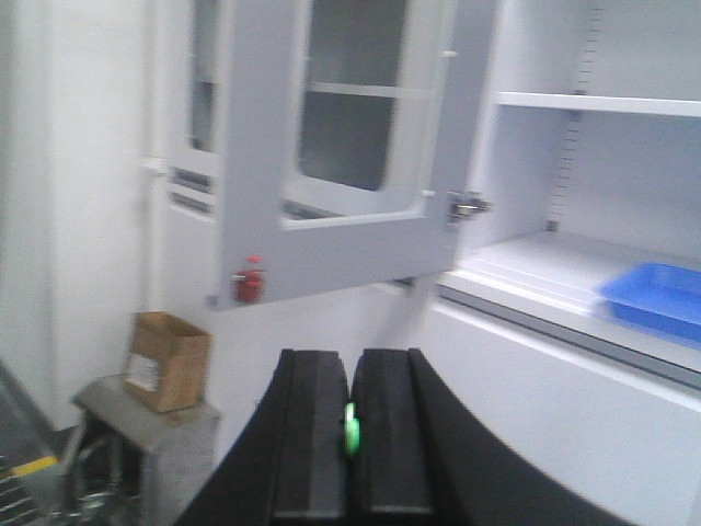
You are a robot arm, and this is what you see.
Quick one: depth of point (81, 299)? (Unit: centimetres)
It's roughly 158.4 cm from the lens.
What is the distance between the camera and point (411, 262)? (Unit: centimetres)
About 83.9 cm.
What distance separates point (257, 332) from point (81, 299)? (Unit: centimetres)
I get 66.1 cm.
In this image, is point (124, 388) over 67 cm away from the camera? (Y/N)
Y
